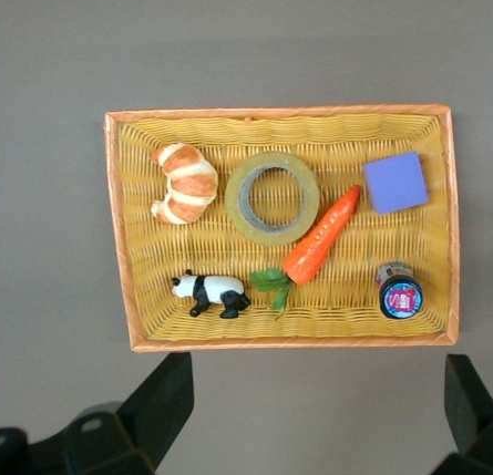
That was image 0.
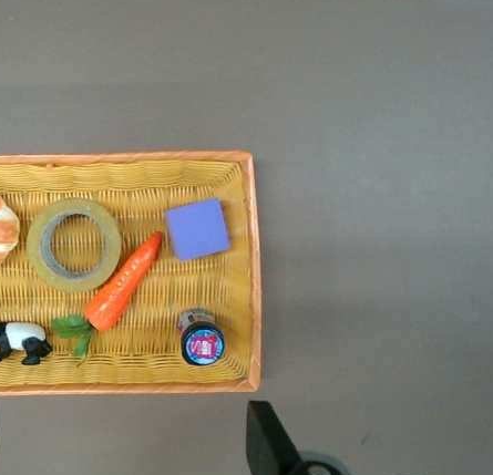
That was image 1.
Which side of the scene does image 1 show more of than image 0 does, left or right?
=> Right.
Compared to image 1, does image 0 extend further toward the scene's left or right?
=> Left.
